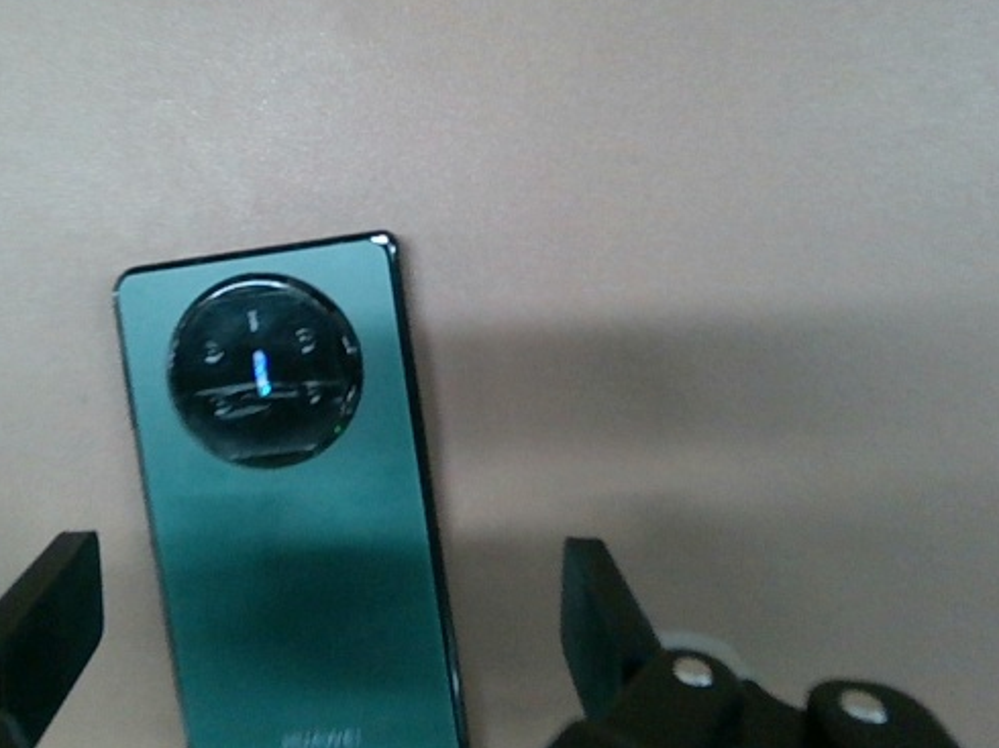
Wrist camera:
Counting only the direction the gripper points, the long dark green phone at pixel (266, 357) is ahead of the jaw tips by 26 millimetres.
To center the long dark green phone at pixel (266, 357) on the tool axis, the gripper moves 18 millimetres to the left and 36 millimetres up.
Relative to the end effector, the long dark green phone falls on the left.
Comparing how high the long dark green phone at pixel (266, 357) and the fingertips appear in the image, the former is higher.
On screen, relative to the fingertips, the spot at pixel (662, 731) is lower.
